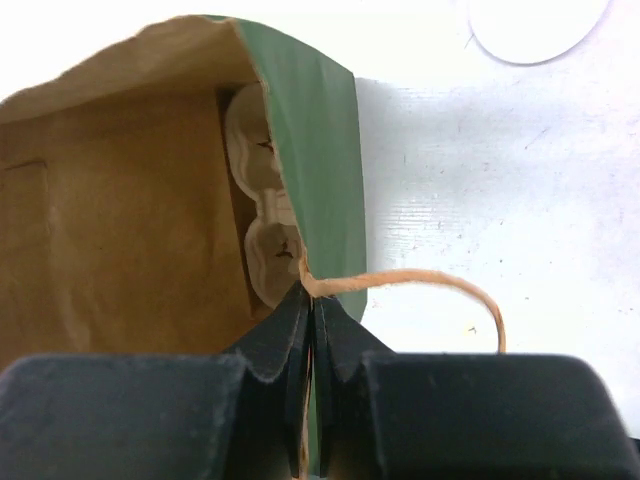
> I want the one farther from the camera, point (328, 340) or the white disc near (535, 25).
white disc near (535, 25)
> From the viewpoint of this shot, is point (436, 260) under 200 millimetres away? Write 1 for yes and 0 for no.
0
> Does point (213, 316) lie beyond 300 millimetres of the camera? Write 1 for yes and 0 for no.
0
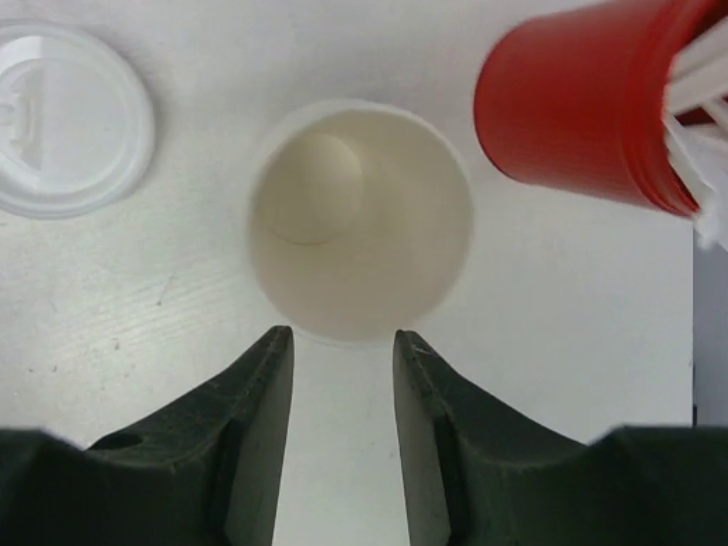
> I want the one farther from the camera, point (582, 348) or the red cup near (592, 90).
point (582, 348)
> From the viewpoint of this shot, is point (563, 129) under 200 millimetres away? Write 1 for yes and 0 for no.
0
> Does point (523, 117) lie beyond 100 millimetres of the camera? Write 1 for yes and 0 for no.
1
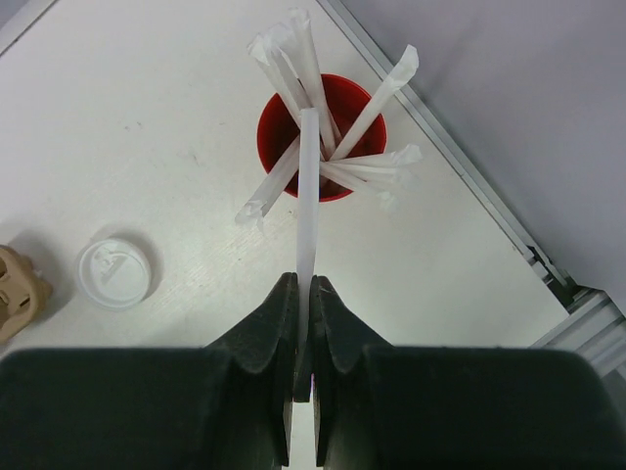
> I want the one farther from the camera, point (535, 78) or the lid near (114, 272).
lid near (114, 272)
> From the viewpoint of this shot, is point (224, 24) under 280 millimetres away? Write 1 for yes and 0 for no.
0
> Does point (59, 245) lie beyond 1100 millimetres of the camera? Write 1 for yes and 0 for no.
0
